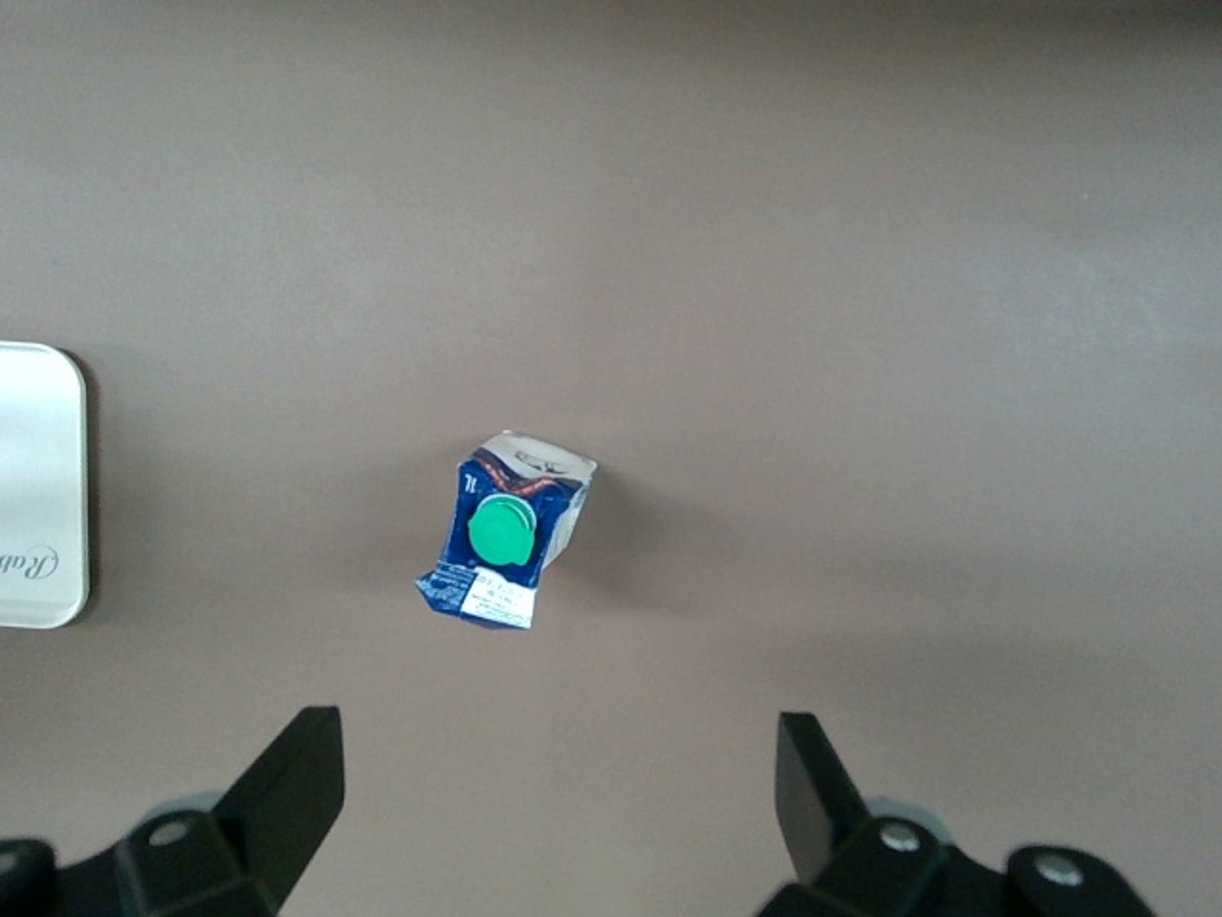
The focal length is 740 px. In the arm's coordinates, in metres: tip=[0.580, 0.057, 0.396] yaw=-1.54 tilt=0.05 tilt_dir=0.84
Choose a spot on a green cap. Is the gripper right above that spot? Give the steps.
Green cap: pixel (503, 524)
Going straight down, the gripper lands at: (614, 497)
Error right in the picture ≈ -0.050 m
Error up in the picture ≈ 0.014 m (as if seen from straight overhead; perspective puts the point's pixel below the landing spot)
Picture right, in the arm's axes = (cos(yaw), sin(yaw)) = (cos(-1.54), sin(-1.54)) = (0.031, -1.000)
Picture up, in the arm's axes = (-sin(yaw), cos(yaw)) = (1.000, 0.031)
Move = error right × picture right + error up × picture up = -0.050 × (0.031, -1.000) + 0.014 × (1.000, 0.031) = (0.012, 0.050) m
Target = tip + move = (0.580, 0.057) + (0.012, 0.050) = (0.592, 0.107) m
Length of the move = √(0.012² + 0.050²) = 0.051 m
Lined up (within 0.02 m)? 0.051 ≥ 0.02, so no
